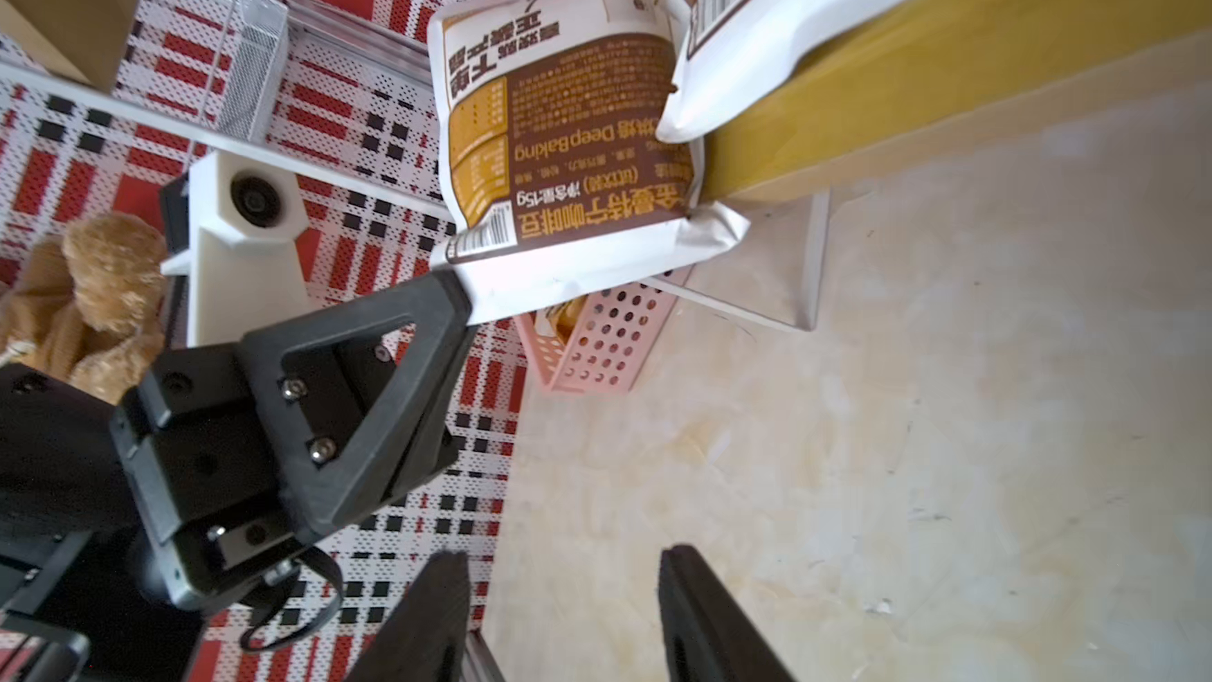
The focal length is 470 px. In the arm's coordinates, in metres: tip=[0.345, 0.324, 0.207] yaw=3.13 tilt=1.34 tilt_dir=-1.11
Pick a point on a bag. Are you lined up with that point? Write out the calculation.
Bag: pixel (569, 195)
Where the gripper would land if it went straight down: (1043, 619)
Gap right in the picture ≈ 0.020 m, ignoring height (the point only appears left of the landing spot because of the viewpoint)
Gap up in the picture ≈ 0.083 m
Picture right, in the arm's axes = (cos(yaw), sin(yaw)) = (cos(3.13), sin(3.13)) = (-1.000, 0.012)
Picture up, in the arm's axes = (-sin(yaw), cos(yaw)) = (-0.012, -1.000)
Move = gap right * picture right + gap up * picture up = 0.020 * (-1.000, 0.012) + 0.083 * (-0.012, -1.000) = (-0.021, -0.083) m
New position = tip + move = (0.345, 0.324) + (-0.021, -0.083) = (0.324, 0.241) m
Distance to move = sqrt((-0.021)^2 + (-0.083)^2) = 0.086 m
Lined up (within 0.02 m)? 0.086 >= 0.02, so no
